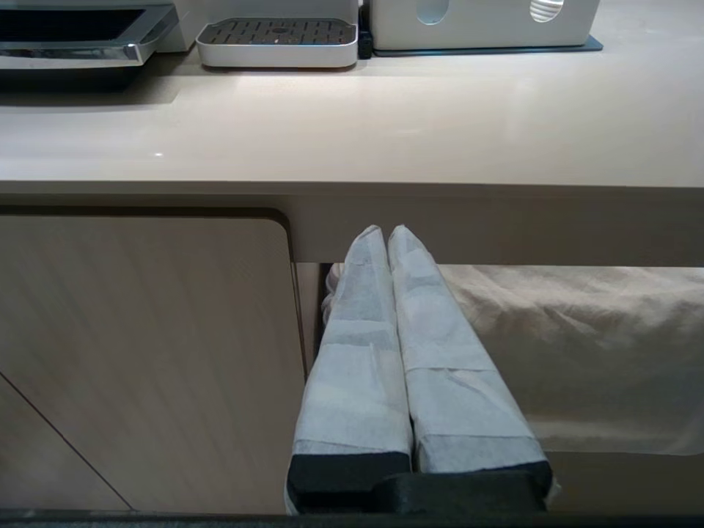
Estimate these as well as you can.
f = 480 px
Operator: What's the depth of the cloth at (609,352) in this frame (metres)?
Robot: approximately 0.74m
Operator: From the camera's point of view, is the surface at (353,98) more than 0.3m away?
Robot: yes
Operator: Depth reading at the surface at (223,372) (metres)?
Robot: approximately 0.61m
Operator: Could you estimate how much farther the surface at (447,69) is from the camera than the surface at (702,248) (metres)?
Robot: approximately 0.12m
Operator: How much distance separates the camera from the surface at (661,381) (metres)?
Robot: approximately 0.75m
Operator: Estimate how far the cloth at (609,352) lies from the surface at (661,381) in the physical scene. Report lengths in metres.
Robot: approximately 0.10m
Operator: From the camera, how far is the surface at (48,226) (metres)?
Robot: approximately 0.43m
